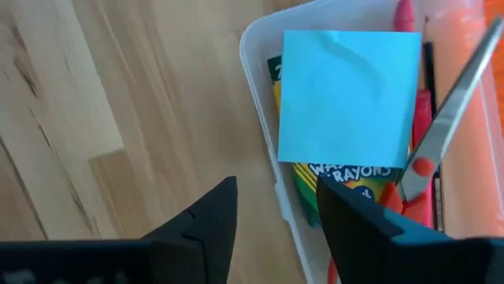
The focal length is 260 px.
Swinging the camera left or right would put the pink-red marker seen at (405, 16) farther from the centre of view. Which is it?
Left
If only the pink-red marker seen at (405, 16) can be moved, which way, right or left, should it go in the camera image to line up with the gripper?
Left
Drag the crayon box seen at (346, 177) horizontally toward the nearest side edge of the frame. Which of its sides is at the back, left or right?
Left
